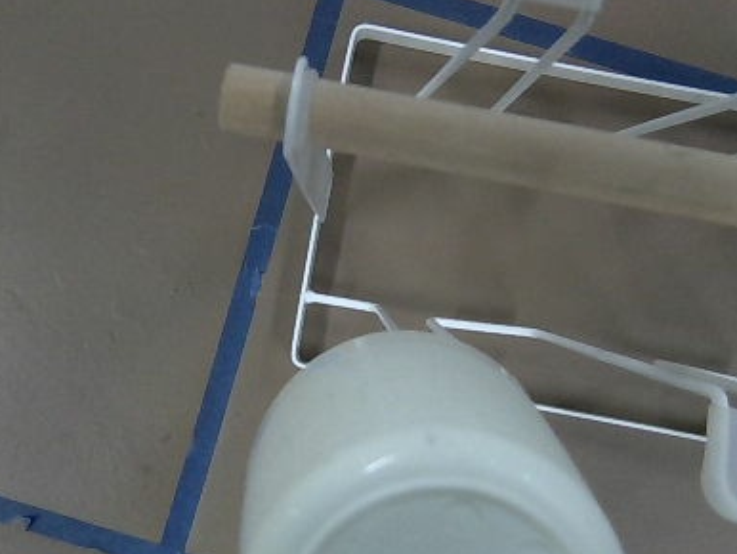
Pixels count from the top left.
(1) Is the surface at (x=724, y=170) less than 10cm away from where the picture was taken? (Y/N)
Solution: N
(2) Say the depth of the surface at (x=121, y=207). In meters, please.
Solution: The surface at (x=121, y=207) sits about 0.346m away.
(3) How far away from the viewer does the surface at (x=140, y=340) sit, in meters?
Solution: Depth: 0.344m.
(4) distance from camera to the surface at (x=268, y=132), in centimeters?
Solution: About 17.3cm from the camera.
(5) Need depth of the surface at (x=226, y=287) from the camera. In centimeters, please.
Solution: The camera is 34.5cm from the surface at (x=226, y=287).
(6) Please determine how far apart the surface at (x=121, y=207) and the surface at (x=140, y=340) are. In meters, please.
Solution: roughly 0.053m
